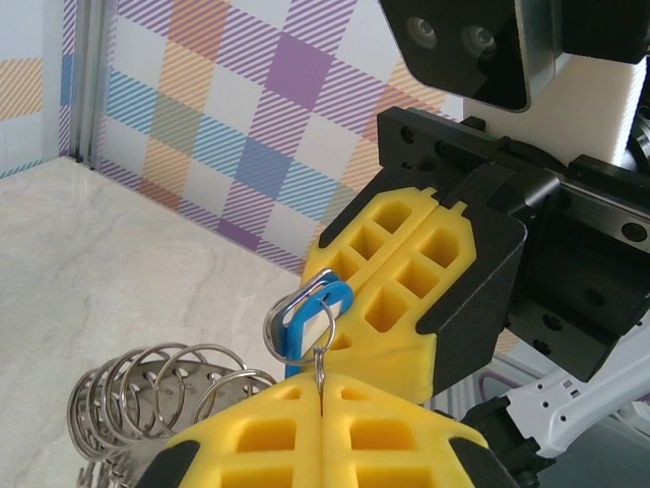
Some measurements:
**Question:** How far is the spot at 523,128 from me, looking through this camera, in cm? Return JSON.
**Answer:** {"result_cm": 12.7}

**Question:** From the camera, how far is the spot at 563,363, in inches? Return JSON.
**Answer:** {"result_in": 5.3}

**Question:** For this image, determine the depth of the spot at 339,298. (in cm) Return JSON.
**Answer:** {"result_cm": 10.6}

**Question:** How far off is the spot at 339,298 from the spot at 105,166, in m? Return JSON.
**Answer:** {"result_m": 0.822}

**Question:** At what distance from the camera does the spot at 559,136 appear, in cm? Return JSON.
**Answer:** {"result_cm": 11.9}

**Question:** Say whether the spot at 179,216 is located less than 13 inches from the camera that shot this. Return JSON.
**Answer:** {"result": false}

